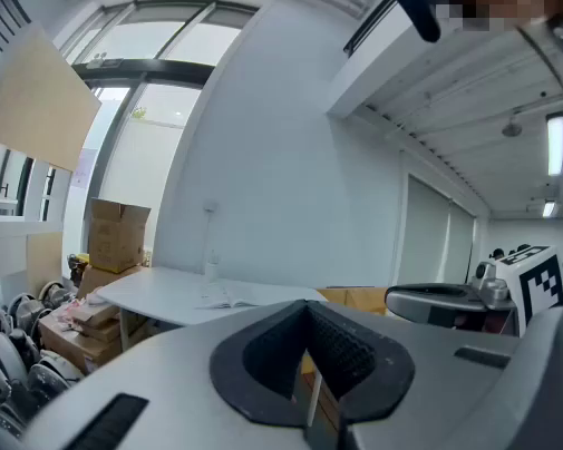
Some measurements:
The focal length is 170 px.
Depth comparison between point column 429, row 199 and point column 318, row 75: which is farther?
point column 429, row 199

the camera and the notebook at column 234, row 297 more than 1.6 m apart? True or false?
false

Tell me the distance from the viewpoint to point column 430, row 264. Use meters.
2.16 m or so.

